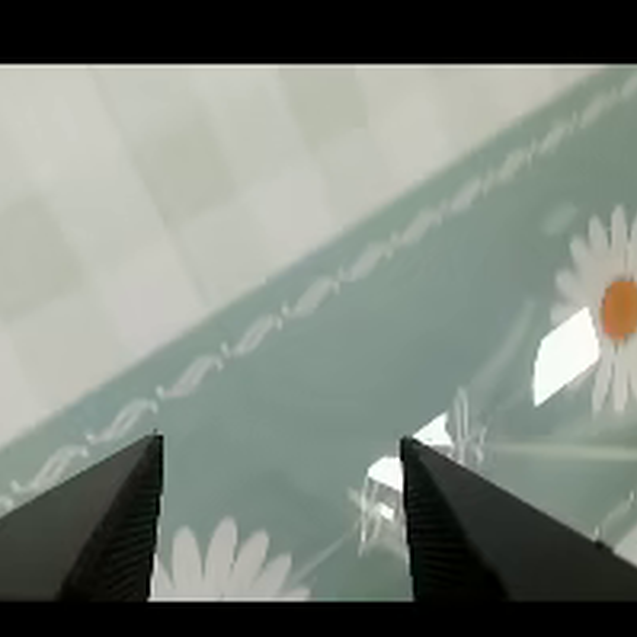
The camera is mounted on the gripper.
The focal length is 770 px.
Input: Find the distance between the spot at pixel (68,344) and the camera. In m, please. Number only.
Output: 0.311
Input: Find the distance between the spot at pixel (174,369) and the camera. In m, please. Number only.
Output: 0.335
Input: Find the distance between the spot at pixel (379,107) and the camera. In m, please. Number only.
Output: 0.377
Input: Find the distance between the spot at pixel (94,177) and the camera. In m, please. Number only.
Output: 0.311
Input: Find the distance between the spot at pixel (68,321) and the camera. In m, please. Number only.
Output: 0.310
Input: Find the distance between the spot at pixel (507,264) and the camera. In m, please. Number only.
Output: 0.430
